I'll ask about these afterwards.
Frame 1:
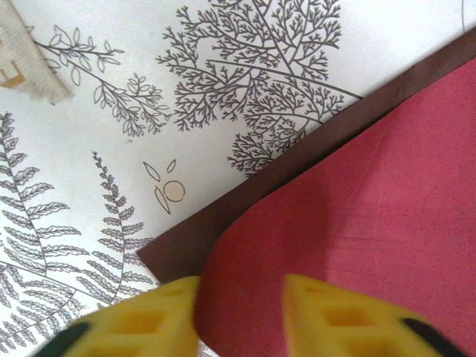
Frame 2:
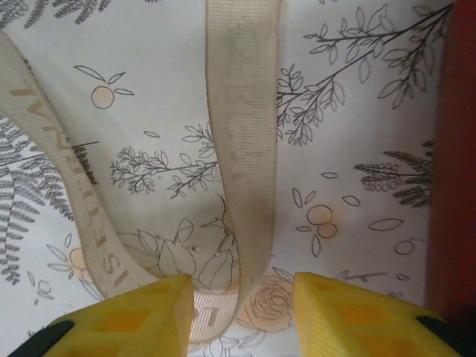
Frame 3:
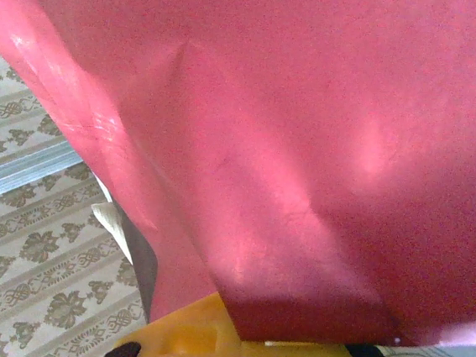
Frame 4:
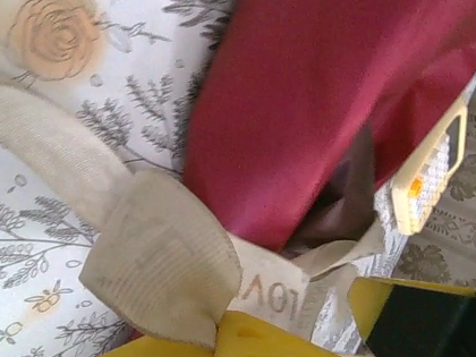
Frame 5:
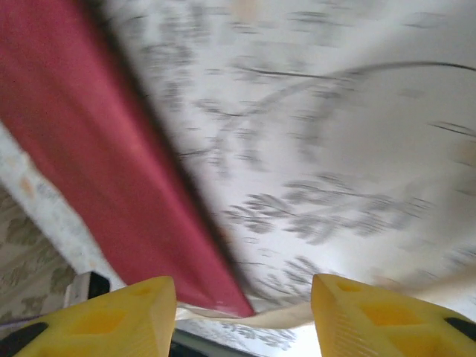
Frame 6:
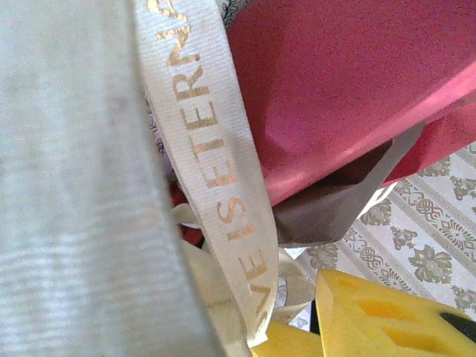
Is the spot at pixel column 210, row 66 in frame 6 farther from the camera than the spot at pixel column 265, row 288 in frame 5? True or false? false
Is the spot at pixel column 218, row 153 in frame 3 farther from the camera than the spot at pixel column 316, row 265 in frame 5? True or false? false
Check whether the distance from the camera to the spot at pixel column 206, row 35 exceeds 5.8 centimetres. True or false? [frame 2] true
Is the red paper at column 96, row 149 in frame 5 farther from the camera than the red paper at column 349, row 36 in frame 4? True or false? true
